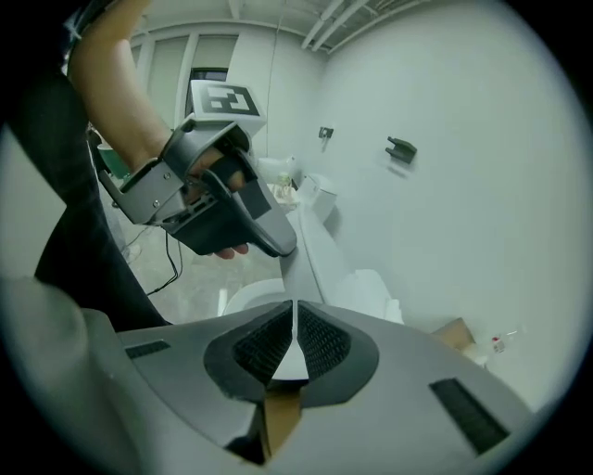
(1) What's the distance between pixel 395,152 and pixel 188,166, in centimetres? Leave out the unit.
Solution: 98.2
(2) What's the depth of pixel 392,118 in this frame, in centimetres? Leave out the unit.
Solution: 67.8
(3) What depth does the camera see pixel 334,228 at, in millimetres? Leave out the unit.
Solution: 1341
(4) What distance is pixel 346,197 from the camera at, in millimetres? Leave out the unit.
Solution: 1176
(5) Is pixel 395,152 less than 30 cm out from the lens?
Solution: No.
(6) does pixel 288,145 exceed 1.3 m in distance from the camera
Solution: Yes.
